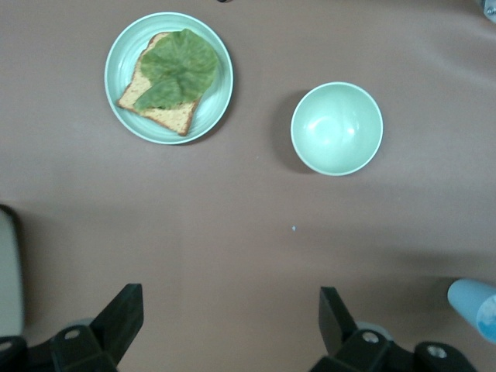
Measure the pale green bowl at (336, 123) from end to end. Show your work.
Actual size ≈ 13.5 cm
Opposite edges: (336, 82), (336, 175)
Size in the image = 175 - 82 = 93 px
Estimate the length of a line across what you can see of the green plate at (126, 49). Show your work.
Actual size ≈ 19.6 cm
Opposite edges: (105, 78), (232, 78)
Size in the image = 232 - 105 = 127 px
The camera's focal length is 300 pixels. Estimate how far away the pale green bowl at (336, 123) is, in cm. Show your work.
Distance from the camera = focal length * actual size / size in the image = 300 * 13.5 / 93 = 43.5 cm
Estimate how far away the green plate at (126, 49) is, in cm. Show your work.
Distance from the camera = focal length * actual size / size in the image = 300 * 19.6 / 127 = 46.3 cm
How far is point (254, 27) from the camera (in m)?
0.47
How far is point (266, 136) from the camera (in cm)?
49.0
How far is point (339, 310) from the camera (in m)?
0.12
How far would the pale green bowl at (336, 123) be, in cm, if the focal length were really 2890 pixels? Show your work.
Distance from the camera = focal length * actual size / size in the image = 2890 * 13.5 / 93 = 419.5 cm
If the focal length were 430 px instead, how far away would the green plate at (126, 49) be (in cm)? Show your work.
Distance from the camera = focal length * actual size / size in the image = 430 * 19.6 / 127 = 66.4 cm
